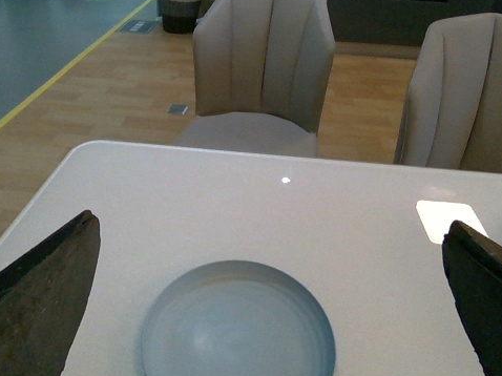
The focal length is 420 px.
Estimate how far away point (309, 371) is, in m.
0.421
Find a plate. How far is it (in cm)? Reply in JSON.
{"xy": [235, 324], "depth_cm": 47.4}
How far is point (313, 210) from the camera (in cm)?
66.7
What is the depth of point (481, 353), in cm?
8.8
